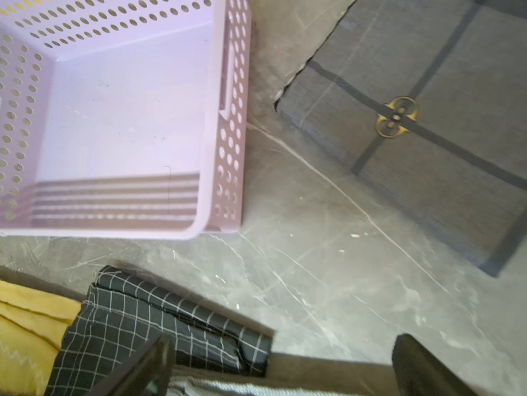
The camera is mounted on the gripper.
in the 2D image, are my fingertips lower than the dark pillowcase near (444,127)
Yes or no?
Yes.
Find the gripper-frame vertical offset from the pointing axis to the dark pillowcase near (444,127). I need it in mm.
Up 57 millimeters.
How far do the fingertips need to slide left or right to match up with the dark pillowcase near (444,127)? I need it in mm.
Right 144 millimeters.
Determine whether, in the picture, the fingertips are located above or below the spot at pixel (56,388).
Above.
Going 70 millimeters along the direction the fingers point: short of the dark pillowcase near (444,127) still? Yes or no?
Yes.
